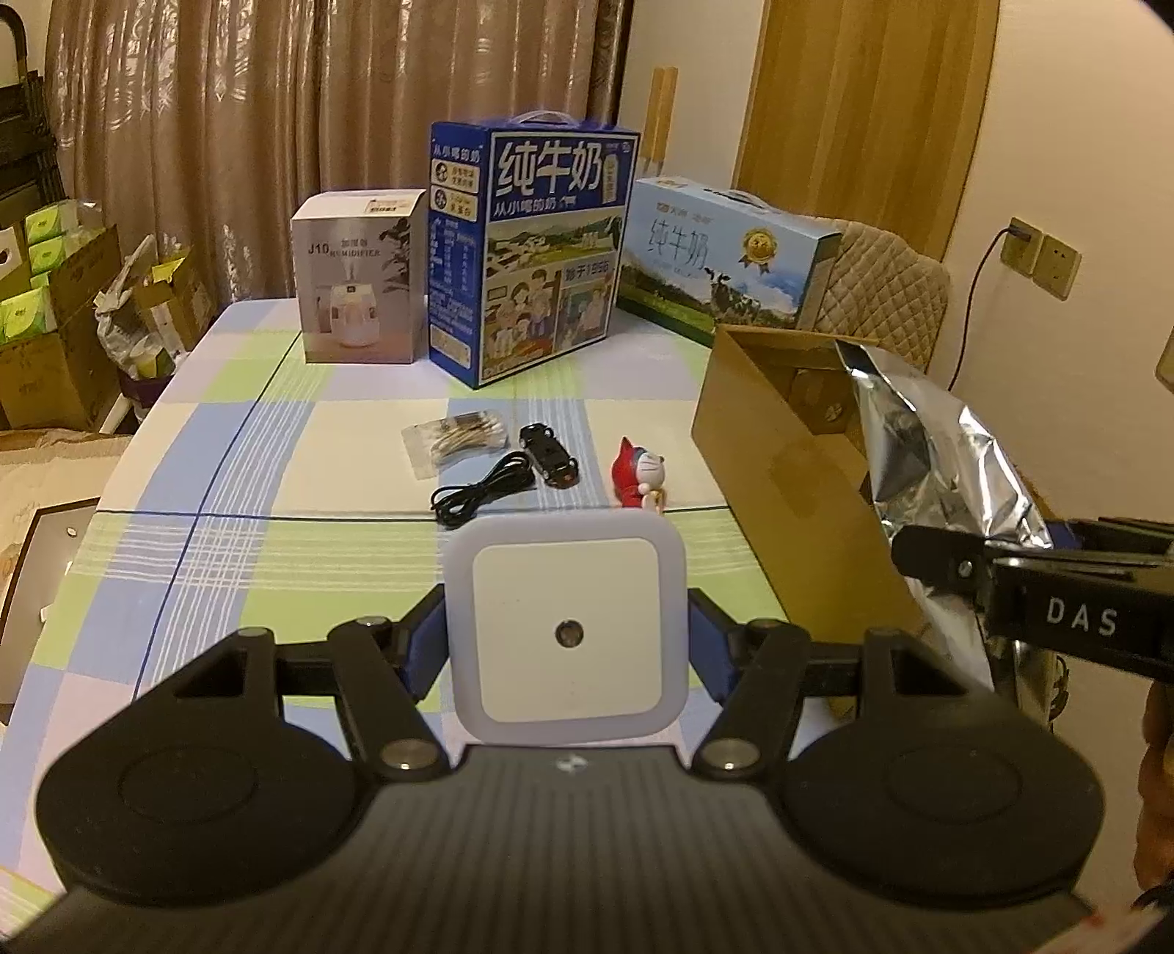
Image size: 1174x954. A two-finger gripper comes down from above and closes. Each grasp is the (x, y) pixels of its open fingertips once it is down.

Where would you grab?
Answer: [[470, 476], [501, 511]]

